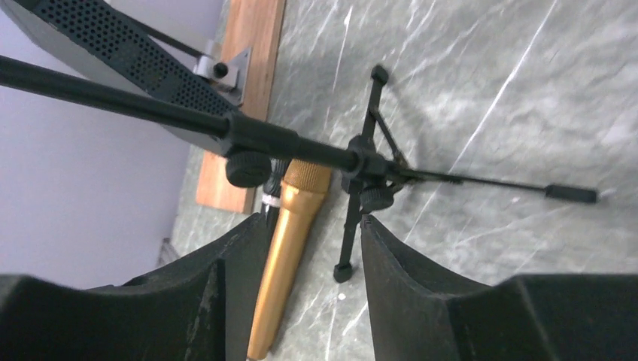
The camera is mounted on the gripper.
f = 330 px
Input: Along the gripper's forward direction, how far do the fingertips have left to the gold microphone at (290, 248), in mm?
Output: 78 millimeters
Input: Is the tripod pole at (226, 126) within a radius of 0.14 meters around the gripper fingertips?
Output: Yes
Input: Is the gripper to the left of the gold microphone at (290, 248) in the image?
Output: No
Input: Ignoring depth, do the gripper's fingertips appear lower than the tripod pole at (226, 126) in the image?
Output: Yes
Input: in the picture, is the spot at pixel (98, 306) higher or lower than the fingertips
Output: Lower
